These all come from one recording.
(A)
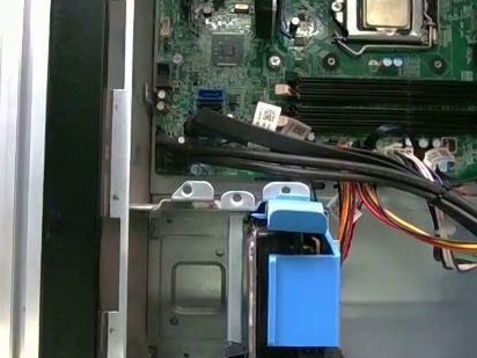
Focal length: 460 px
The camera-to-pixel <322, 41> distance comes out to thirty-one centimetres.
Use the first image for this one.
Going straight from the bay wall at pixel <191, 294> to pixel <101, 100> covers twenty centimetres.
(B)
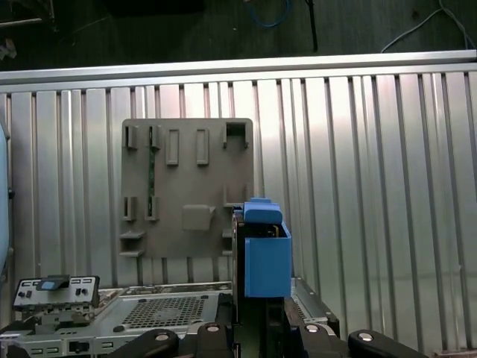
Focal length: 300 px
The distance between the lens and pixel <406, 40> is one hundred thirty-seven centimetres.
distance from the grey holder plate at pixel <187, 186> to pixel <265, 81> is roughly twenty-one centimetres
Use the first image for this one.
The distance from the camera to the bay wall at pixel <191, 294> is thirty-two centimetres.
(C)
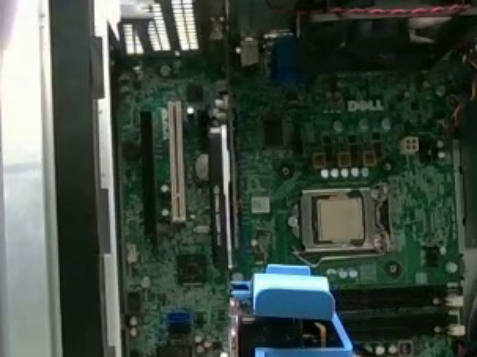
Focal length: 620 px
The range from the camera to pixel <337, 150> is forty-six centimetres.
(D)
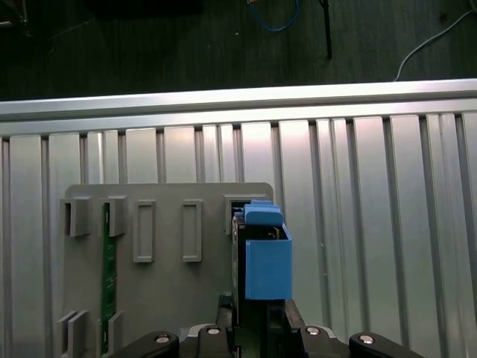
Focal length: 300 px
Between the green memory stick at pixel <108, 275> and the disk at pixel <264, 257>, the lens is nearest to the disk.
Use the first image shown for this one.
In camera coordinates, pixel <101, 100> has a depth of fifteen centimetres.
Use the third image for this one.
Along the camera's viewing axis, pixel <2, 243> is forty-six centimetres out.
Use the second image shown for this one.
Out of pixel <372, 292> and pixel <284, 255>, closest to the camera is pixel <284, 255>.
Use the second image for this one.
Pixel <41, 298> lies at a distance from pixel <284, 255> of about thirty-three centimetres.
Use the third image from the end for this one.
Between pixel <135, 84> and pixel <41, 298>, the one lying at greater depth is pixel <135, 84>.
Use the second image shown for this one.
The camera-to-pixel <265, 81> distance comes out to forty-eight centimetres.
